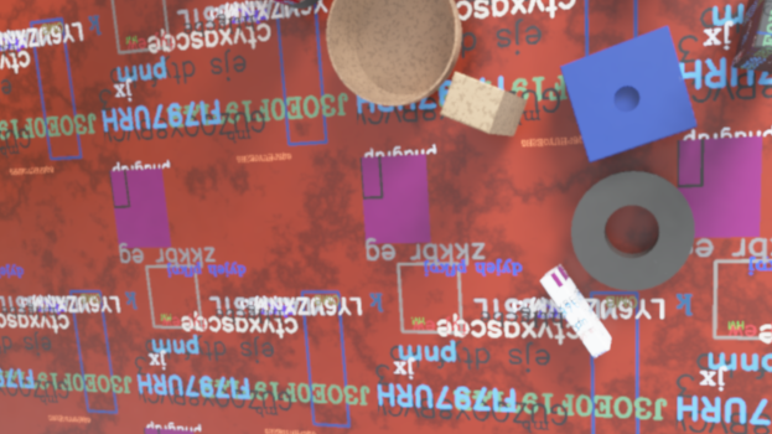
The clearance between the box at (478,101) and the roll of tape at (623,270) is 5.9 centimeters.
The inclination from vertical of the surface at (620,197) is 90°.
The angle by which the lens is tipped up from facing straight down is 22°.
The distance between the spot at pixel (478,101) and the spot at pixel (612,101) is 8.1 centimeters.
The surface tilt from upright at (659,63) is 90°.
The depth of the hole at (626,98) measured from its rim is 0.4 centimeters.
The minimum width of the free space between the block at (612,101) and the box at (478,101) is 2.7 centimeters.
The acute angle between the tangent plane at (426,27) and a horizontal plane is 0°.
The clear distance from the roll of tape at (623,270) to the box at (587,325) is 1.4 centimeters.
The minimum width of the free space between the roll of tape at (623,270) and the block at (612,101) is 1.1 centimeters.
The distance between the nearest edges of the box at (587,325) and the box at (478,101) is 8.7 centimeters.
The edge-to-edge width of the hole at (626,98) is 1.4 centimeters.
